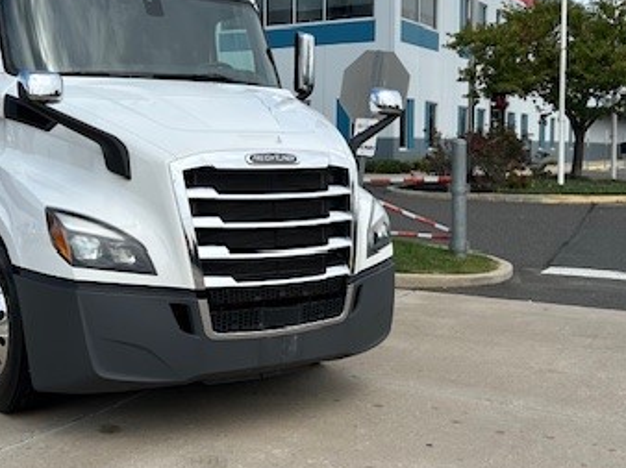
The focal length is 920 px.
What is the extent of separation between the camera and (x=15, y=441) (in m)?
4.82

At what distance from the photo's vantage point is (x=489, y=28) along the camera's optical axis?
2493 cm

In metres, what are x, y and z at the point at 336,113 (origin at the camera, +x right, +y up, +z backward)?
(0.79, 4.14, -31.55)

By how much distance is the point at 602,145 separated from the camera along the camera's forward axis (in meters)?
63.9

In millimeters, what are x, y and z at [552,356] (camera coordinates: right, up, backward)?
(1751, -888, -6944)

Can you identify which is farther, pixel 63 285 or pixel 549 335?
pixel 549 335

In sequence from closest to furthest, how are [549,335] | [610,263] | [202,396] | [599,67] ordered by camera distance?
[202,396], [549,335], [610,263], [599,67]

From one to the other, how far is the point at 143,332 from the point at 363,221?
1454 mm

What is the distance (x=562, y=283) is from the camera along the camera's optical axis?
34.4 feet

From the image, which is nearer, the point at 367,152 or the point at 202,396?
the point at 202,396

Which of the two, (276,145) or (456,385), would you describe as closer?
(276,145)

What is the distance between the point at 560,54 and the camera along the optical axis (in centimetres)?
2381

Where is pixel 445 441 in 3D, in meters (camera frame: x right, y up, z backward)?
(0.69, -1.08, -4.97)

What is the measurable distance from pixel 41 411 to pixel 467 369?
2.88m

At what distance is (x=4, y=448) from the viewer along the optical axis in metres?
4.70

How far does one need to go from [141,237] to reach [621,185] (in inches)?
888

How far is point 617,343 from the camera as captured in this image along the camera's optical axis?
7.43 m

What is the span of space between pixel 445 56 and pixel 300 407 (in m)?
31.1

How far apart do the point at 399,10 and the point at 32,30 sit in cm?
2601

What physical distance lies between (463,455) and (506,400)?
3.55 ft

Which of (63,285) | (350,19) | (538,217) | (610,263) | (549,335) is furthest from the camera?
(350,19)

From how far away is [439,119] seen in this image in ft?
116

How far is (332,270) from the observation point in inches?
198
